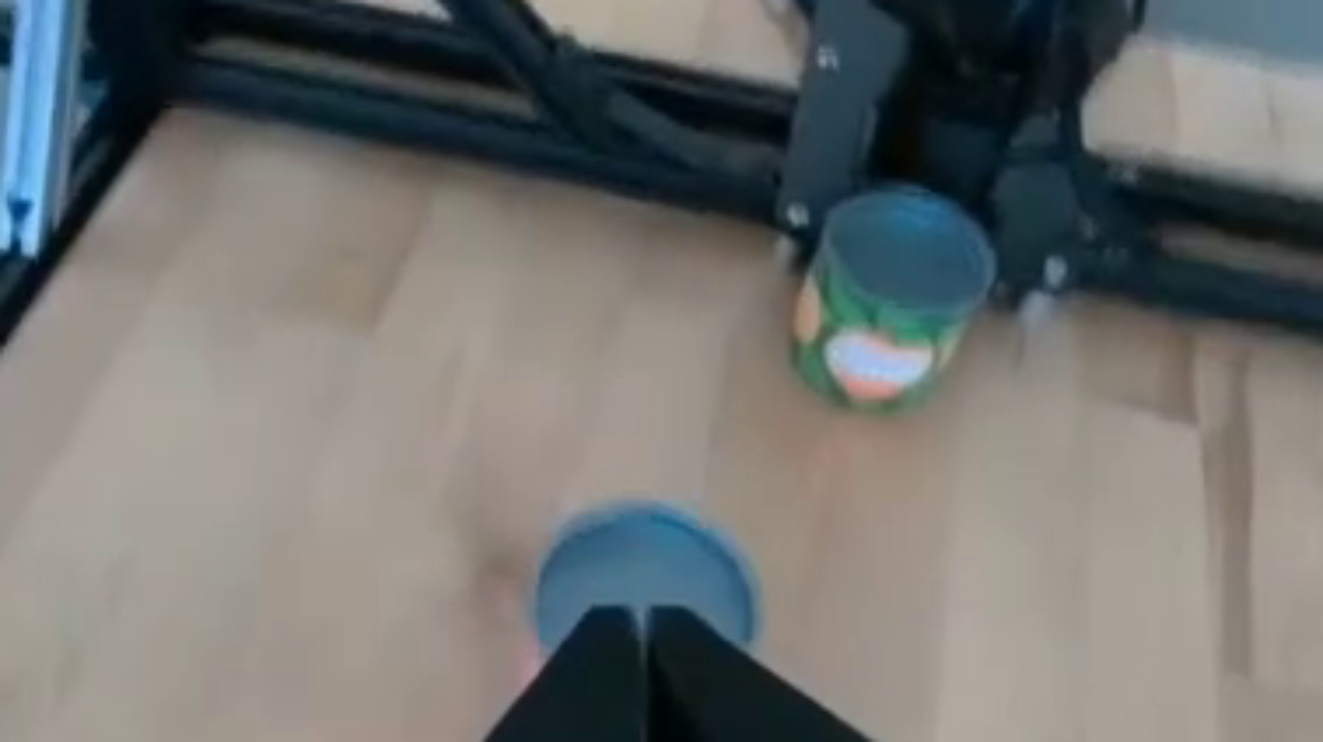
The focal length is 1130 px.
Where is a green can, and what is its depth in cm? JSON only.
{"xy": [901, 274], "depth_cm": 41.4}
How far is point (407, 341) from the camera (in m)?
0.462
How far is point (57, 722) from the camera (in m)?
0.368
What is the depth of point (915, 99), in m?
0.452
